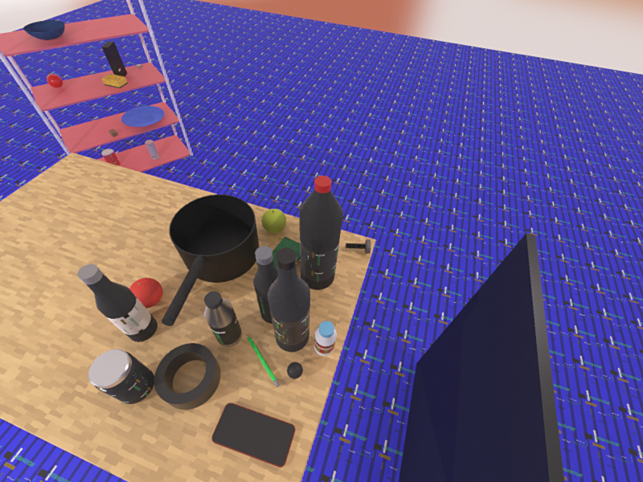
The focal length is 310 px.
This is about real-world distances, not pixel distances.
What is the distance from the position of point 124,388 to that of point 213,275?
0.931 ft

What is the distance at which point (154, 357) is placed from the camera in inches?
26.04

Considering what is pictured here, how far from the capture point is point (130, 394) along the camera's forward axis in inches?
22.35

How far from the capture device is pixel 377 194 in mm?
2133

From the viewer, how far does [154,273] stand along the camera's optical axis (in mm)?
791

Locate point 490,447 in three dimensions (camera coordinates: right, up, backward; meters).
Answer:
(0.324, -0.397, -0.603)

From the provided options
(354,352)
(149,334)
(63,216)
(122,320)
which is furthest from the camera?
(354,352)

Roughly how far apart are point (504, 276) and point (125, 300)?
2.732 ft

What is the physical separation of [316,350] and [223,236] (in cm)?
40.9

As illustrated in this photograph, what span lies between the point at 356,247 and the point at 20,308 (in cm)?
80.4

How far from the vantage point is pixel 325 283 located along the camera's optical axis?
768 mm

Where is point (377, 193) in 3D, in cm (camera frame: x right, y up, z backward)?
(38.1, 32.6, -214.3)

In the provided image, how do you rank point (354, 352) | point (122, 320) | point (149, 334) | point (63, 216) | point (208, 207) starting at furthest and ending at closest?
1. point (354, 352)
2. point (63, 216)
3. point (208, 207)
4. point (149, 334)
5. point (122, 320)

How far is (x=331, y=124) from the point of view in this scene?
2.67m

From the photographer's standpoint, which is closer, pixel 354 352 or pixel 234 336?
pixel 234 336

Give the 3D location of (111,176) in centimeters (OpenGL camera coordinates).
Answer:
(-67.8, 20.9, -101.3)

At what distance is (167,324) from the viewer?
1.883 ft

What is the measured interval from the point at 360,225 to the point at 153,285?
4.602 ft

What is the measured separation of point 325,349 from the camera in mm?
648

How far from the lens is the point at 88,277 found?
51.3cm

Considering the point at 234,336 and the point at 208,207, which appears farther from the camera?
the point at 208,207

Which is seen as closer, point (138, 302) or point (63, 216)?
point (138, 302)

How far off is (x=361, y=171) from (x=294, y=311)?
6.186 feet
